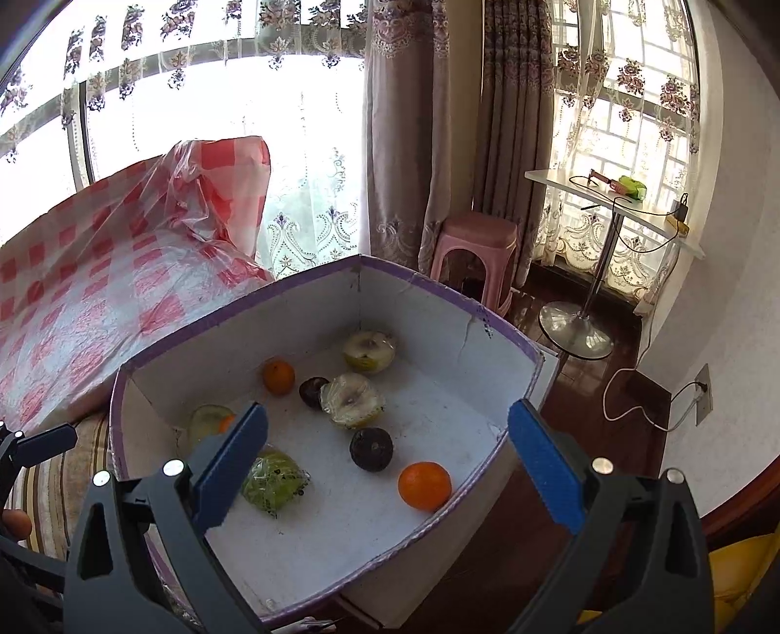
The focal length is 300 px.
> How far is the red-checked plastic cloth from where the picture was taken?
approximately 16.3in
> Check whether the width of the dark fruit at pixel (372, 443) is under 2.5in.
yes
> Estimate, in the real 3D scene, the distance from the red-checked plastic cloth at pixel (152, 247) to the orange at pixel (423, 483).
approximately 22.4in
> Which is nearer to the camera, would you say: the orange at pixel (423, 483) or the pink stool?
the orange
